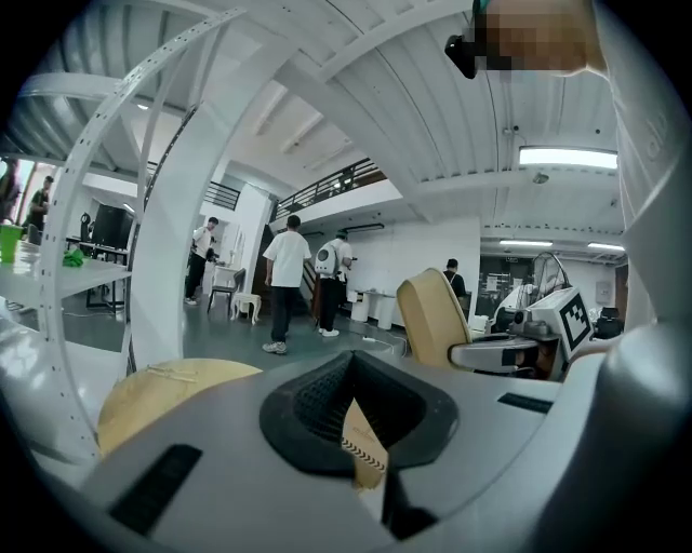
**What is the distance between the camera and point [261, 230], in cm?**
approximately 254.7 centimeters

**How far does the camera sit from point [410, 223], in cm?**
approximately 371.0 centimeters

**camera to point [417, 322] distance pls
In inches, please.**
approximately 8.0 inches

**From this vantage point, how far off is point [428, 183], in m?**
approximately 2.228 meters

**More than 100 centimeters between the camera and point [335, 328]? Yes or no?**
yes

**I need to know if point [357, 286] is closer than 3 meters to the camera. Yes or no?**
no

